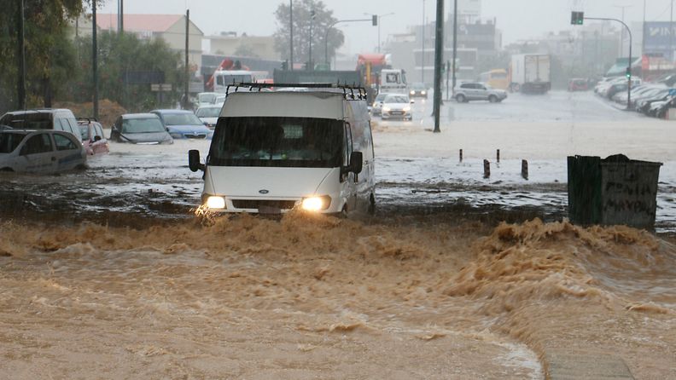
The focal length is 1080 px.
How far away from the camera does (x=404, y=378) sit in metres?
7.55

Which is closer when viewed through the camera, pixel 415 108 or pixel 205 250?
pixel 205 250

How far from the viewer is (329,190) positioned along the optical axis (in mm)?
13133

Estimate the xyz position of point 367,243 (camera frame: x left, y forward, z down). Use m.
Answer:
(-0.38, 14.04, 0.69)

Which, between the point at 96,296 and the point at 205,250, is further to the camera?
the point at 205,250

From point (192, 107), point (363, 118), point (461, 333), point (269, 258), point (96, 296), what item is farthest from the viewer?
point (192, 107)

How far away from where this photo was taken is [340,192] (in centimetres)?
1342

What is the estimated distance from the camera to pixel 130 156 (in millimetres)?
33594

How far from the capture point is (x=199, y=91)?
72.5 metres

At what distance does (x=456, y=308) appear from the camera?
34.4 feet

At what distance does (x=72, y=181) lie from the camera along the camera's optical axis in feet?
81.3

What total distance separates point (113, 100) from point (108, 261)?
164 feet

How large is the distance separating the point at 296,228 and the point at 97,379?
593 centimetres

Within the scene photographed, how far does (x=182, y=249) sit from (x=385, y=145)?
88.4 ft

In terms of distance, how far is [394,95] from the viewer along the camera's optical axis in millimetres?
62156

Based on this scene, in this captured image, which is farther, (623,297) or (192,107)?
(192,107)

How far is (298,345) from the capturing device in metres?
8.62

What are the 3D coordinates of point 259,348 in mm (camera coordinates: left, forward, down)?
(622, 8523, 1247)

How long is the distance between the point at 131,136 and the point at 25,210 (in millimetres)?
16274

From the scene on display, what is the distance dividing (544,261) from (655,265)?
176 cm

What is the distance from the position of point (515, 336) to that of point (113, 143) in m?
27.8

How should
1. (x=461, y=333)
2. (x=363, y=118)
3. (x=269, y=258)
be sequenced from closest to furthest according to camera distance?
(x=461, y=333)
(x=269, y=258)
(x=363, y=118)

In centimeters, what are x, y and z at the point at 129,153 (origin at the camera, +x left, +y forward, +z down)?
(657, 3406, -114)
